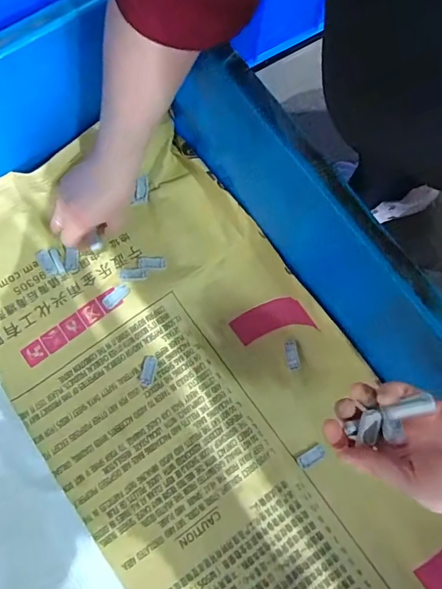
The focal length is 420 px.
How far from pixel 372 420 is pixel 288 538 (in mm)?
234

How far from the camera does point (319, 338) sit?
51.8cm

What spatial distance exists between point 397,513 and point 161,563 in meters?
0.271

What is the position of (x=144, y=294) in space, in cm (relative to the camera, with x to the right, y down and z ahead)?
(-9.6, 0.1, 52.4)

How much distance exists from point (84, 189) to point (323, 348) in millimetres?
327

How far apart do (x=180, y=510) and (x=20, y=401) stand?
226 mm

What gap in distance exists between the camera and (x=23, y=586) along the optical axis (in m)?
0.379

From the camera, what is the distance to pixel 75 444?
48.0 centimetres

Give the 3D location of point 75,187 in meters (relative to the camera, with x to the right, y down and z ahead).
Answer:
(-0.151, -0.110, 0.439)

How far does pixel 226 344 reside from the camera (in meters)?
0.523

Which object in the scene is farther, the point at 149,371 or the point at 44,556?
the point at 149,371

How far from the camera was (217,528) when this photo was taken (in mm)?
463

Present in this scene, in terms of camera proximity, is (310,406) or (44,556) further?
(310,406)

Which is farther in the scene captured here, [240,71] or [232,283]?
[232,283]

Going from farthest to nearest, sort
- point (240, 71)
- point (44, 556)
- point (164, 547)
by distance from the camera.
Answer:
point (164, 547) > point (44, 556) > point (240, 71)

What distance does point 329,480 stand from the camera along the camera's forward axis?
0.484 meters

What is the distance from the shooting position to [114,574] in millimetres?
448

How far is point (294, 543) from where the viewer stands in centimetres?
46.6

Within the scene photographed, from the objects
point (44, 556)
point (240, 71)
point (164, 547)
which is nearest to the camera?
point (240, 71)

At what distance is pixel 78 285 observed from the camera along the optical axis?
53.1cm

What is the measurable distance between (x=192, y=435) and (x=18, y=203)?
345mm

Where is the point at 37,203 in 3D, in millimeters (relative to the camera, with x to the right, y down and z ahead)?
(-225, -111, 514)

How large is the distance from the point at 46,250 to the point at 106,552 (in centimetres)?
36.9
